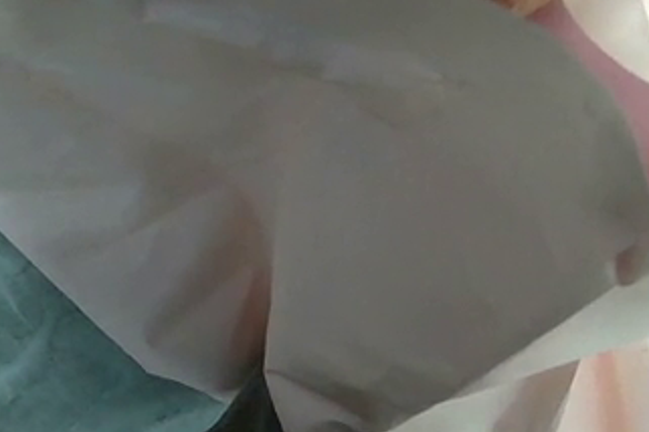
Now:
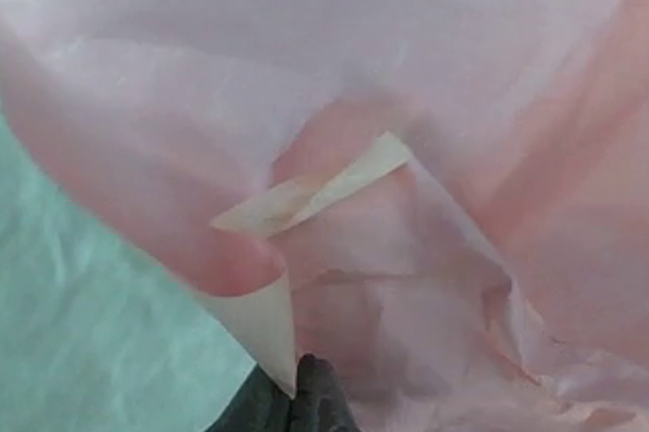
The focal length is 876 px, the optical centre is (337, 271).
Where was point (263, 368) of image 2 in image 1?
on the gripper
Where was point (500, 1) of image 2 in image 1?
out of view
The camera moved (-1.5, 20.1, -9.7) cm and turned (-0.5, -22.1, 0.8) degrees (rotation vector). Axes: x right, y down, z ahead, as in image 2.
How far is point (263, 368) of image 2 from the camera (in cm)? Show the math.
In image 1: it moves with the camera, so can't triangulate
Depth: about 13.2 cm
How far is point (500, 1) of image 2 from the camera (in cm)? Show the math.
In image 1: out of view, so can't triangulate
Depth: about 25.1 cm
